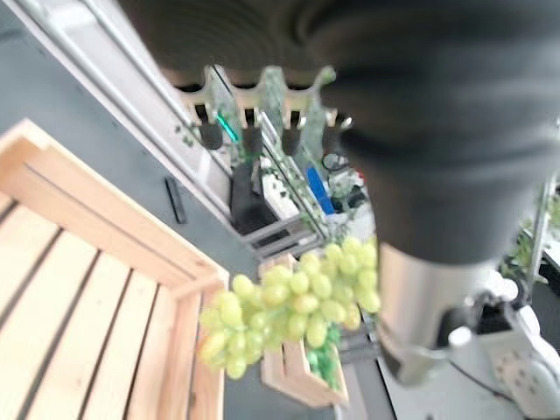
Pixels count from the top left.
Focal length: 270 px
point column 437, row 108-point column 7, row 402 closer to camera: Point column 437, row 108.
point column 532, row 25 camera range: 1.5 inches.
camera distance point column 30, row 167 minus point column 326, row 94: 10.9 inches.
distance from camera to point column 22, row 220: 14.8 inches.
point column 395, row 307 z-depth: 4.0 inches.
Euclidean distance point column 532, row 25 to point column 437, row 108: 0.6 inches.
